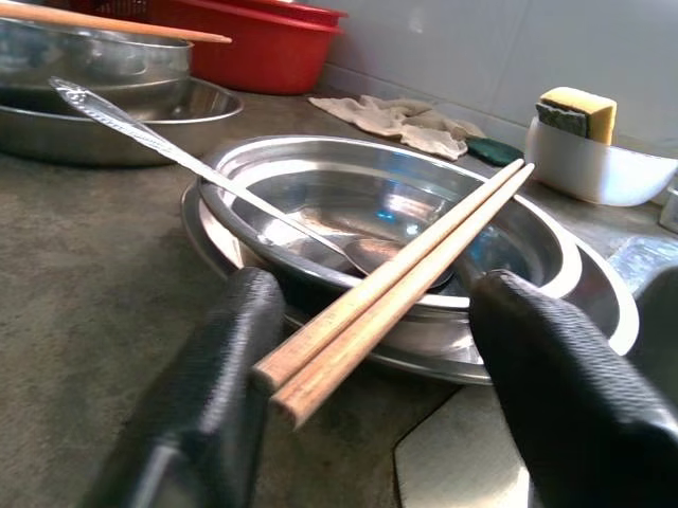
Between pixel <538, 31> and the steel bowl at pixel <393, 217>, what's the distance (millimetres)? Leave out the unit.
417
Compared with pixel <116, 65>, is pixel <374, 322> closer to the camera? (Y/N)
Y
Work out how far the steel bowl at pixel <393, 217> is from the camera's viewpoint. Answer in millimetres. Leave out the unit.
222
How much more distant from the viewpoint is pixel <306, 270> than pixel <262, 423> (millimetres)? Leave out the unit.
50
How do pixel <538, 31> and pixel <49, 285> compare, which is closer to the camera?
pixel <49, 285>
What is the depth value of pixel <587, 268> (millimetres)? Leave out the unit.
196
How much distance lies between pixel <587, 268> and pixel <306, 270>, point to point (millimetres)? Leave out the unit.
145
